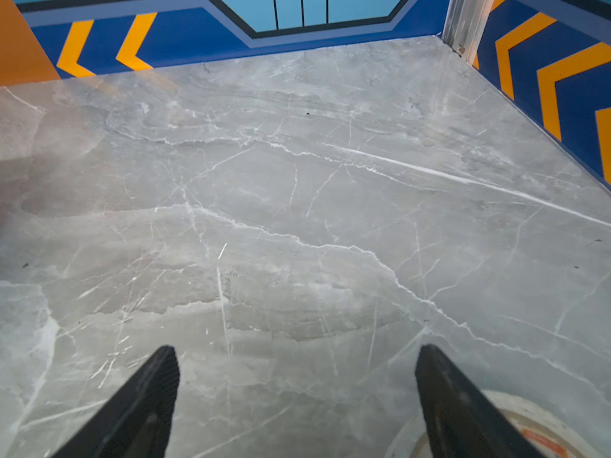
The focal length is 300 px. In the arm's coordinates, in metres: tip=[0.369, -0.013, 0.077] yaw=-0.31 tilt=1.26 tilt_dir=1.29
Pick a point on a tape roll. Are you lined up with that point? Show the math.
Tape roll: pixel (542, 431)
Going straight down, the gripper lands at: (311, 412)
Error right in the picture ≈ 0.092 m
Error up in the picture ≈ -0.012 m
Picture right, in the arm's axes = (cos(yaw), sin(yaw)) = (cos(-0.31), sin(-0.31)) = (0.952, -0.305)
Picture up, in the arm's axes = (-sin(yaw), cos(yaw)) = (0.305, 0.952)
Move = error right · picture right + error up · picture up = 0.092 · (0.952, -0.305) + (-0.012) · (0.305, 0.952) = (0.084, -0.039) m
New position = tip + move = (0.369, -0.013) + (0.084, -0.039) = (0.453, -0.052) m
Length of the move = √(0.084² + (-0.039)²) = 0.093 m
Lined up (within 0.02 m)? 0.093 ≥ 0.02, so no
